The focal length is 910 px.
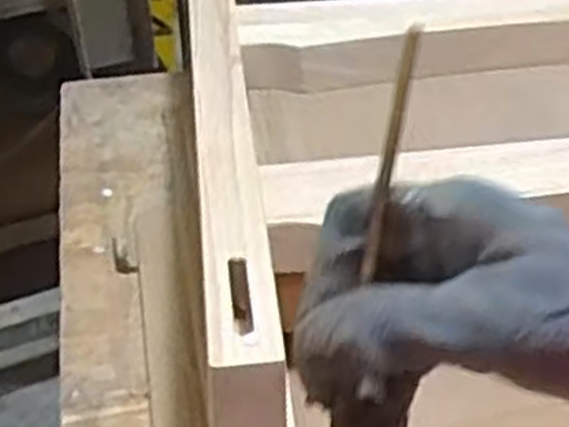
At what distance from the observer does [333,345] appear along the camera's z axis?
9.90 inches

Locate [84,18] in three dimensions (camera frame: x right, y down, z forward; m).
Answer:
(-0.271, -0.265, 1.255)

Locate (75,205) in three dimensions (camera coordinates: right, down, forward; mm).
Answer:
(-166, -7, 751)

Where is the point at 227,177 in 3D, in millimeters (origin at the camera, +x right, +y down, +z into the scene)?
(-29, -19, 470)

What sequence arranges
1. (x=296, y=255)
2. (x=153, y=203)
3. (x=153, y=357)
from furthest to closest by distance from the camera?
(x=153, y=203) > (x=153, y=357) > (x=296, y=255)

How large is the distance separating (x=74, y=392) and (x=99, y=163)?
0.793 ft

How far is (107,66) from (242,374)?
99.7cm

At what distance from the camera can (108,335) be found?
639 millimetres

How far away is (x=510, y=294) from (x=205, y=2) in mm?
430

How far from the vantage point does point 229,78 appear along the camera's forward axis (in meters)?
0.56

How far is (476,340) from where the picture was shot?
0.824 feet

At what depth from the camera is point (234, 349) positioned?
0.37 meters

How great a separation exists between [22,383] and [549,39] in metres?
1.30

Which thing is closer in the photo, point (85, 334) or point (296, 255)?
point (296, 255)

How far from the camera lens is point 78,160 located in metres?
0.79

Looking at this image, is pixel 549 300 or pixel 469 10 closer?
pixel 549 300

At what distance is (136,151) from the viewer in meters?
0.80

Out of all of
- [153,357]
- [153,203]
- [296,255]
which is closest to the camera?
[296,255]

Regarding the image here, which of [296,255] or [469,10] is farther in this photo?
[469,10]

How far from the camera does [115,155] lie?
79.4cm

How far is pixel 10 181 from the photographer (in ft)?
5.06

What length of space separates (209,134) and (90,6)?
2.671ft

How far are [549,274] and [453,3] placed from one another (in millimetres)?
436
